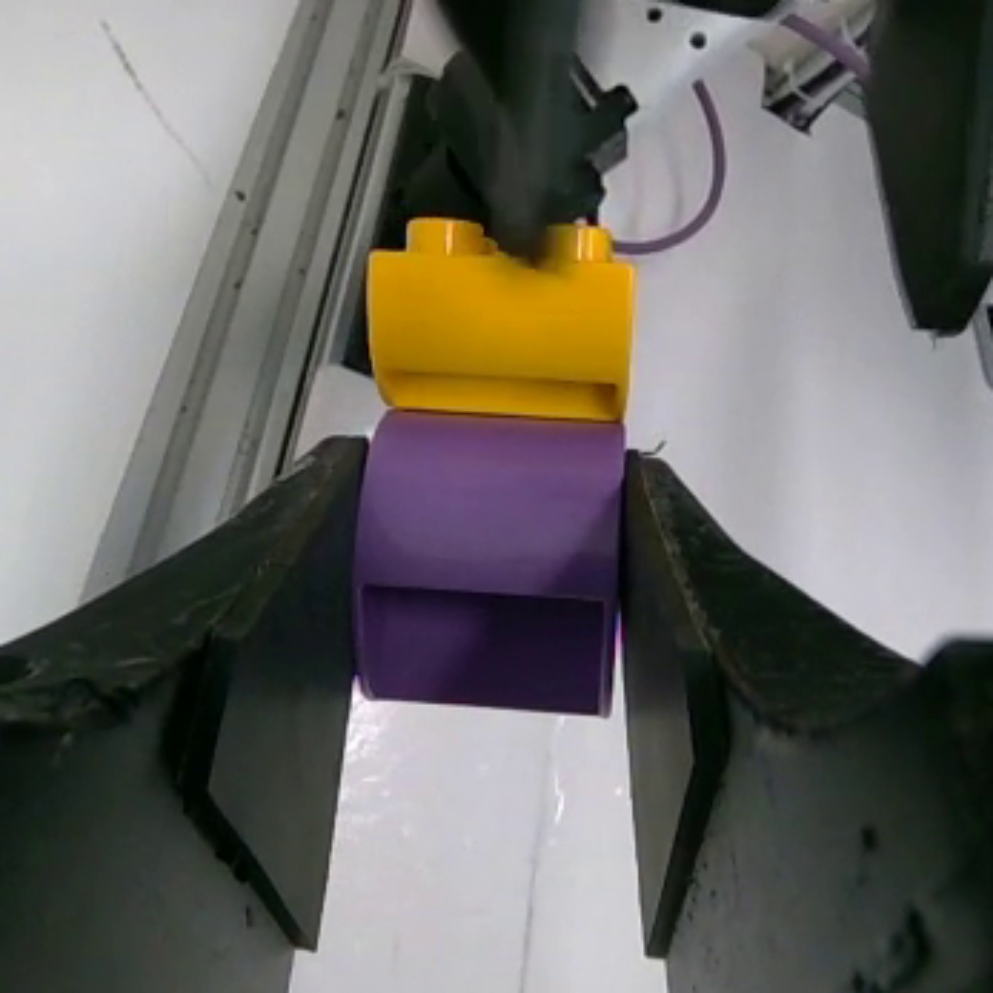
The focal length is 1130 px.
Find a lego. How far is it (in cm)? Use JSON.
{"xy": [482, 330], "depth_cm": 13.6}
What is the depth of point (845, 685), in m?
0.073
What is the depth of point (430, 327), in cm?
13.6
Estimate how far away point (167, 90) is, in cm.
55.6
